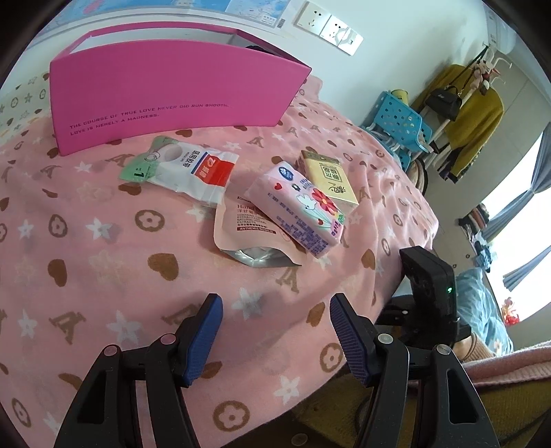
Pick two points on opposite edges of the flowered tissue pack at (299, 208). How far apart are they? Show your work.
Actual size ≈ 7.1 cm
Opposite edges: (261, 176), (339, 242)
Size in the image = √((339 − 261)² + (242 − 176)²) = 102 px
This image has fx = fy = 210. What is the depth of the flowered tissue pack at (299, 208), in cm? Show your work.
Distance from the camera = focal length × actual size / size in the image = 210 × 7.1 / 102 = 14.6 cm
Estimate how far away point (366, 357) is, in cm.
6.6
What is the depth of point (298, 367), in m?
0.118
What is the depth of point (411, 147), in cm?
71.9
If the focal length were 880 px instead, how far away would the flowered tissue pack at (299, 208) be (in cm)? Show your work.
Distance from the camera = focal length × actual size / size in the image = 880 × 7.1 / 102 = 61.3 cm
